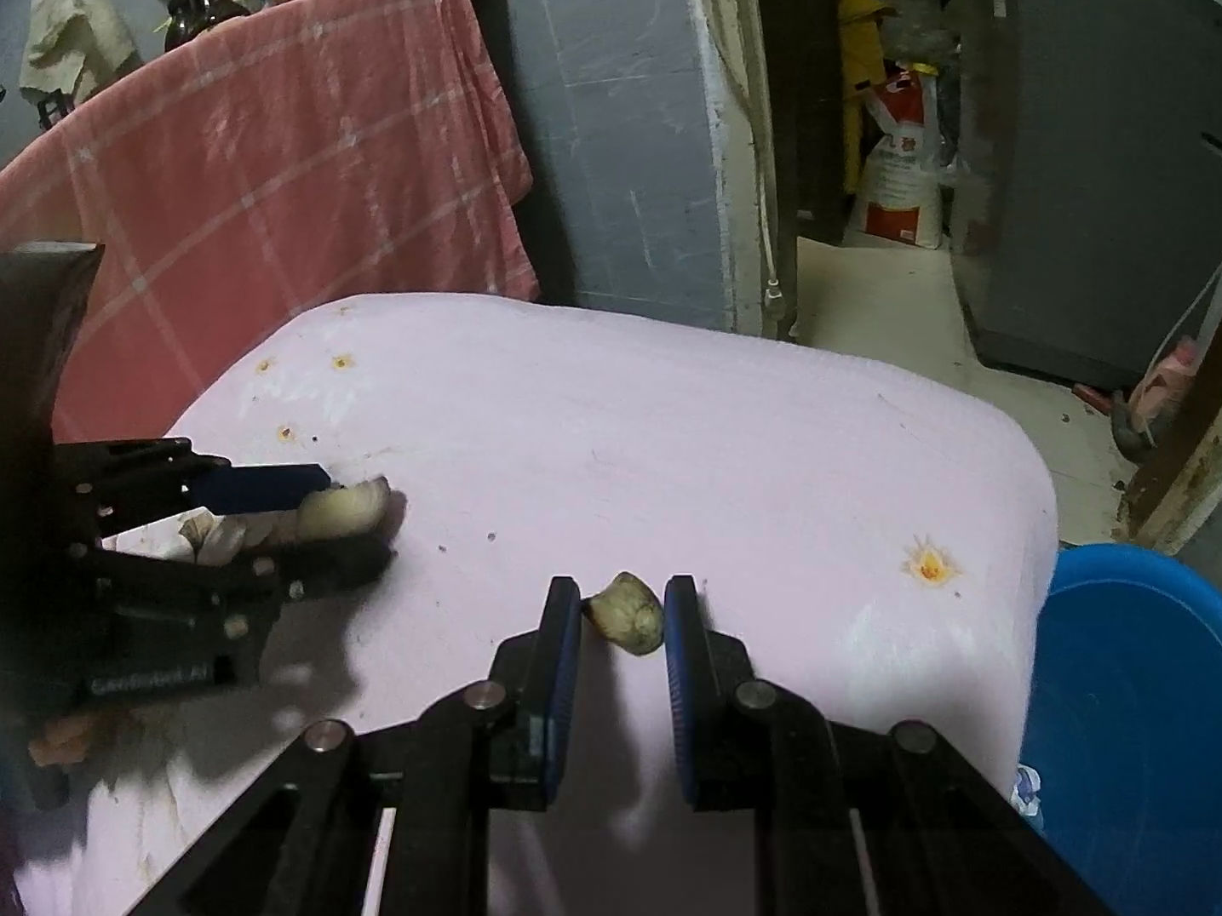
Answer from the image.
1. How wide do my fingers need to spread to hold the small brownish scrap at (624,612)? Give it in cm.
1.6 cm
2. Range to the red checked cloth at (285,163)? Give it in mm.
290 mm
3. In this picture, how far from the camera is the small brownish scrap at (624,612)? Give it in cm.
12.0 cm
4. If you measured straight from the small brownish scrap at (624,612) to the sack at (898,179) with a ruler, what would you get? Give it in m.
1.407 m
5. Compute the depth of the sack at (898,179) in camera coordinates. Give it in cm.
105.4 cm
